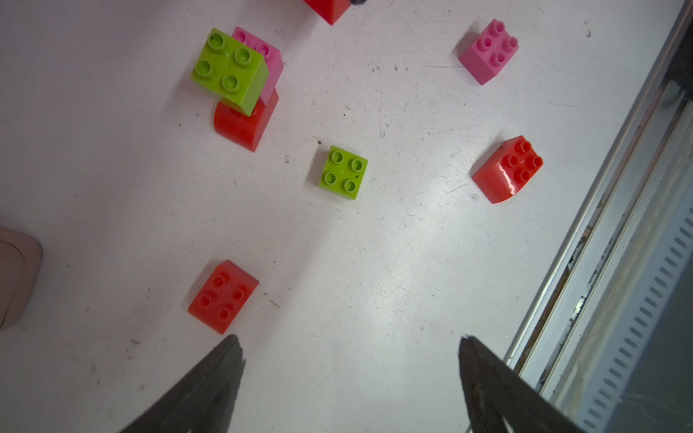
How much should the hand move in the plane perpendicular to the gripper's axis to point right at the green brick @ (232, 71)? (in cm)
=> left by 6.7, then up by 9.4
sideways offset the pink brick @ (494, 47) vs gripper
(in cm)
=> right by 12.3
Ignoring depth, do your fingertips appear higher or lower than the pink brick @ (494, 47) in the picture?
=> lower
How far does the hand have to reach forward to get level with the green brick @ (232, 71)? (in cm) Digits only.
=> 9.9
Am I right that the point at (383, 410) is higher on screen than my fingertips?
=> no
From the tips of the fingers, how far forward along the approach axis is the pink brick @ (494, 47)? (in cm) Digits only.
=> 17.6
